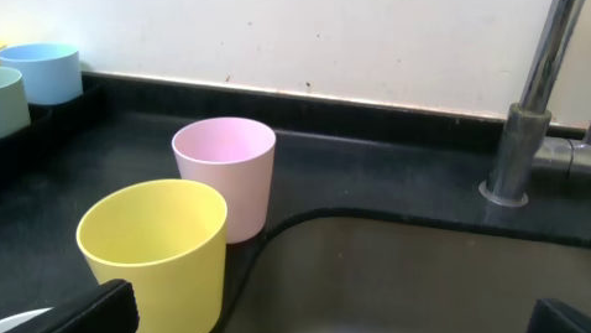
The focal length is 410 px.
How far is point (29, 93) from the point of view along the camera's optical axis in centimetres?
45.1

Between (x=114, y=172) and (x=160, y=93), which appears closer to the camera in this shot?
(x=114, y=172)

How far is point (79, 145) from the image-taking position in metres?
0.462

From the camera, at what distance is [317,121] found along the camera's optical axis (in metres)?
0.485

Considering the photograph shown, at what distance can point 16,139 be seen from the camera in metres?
0.398

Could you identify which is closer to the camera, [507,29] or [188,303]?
[188,303]

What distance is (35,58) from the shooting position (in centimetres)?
48.9

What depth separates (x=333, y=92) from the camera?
1.573 feet

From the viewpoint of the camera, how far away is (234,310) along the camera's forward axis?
275 mm

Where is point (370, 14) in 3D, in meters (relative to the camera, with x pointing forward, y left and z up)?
(0.429, -0.081, 0.163)

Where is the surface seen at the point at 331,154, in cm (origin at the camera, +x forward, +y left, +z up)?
(45.7, -4.2, 1.4)

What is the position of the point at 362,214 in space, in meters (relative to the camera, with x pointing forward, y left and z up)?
(0.366, -0.062, -0.044)

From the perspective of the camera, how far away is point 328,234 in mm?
350

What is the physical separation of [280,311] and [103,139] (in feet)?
0.983

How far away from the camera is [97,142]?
0.469 m

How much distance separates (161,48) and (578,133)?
19.49 inches

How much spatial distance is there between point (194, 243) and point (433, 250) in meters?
0.207

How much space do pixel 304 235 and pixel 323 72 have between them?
210 mm

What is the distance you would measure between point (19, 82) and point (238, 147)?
0.731 ft

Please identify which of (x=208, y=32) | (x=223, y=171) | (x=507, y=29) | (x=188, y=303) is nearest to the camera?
(x=188, y=303)

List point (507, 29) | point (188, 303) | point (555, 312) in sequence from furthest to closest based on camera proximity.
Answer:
point (507, 29), point (188, 303), point (555, 312)

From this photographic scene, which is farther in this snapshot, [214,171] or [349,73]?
[349,73]

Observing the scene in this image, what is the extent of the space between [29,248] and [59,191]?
7.7 centimetres
